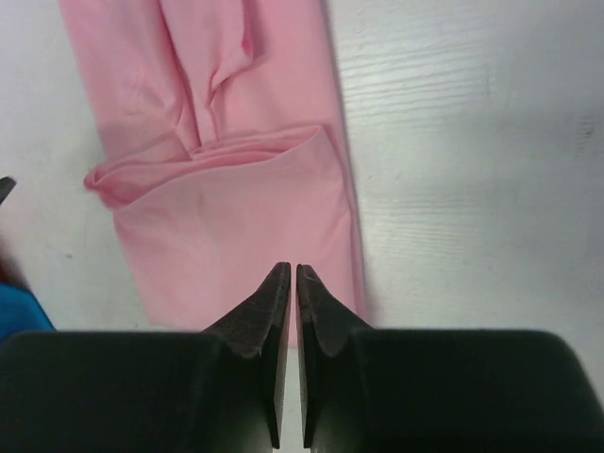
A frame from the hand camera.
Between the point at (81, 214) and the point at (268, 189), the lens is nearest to the point at (268, 189).
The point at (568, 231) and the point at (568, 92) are 3 inches apart.
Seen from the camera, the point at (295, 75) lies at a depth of 9 inches.
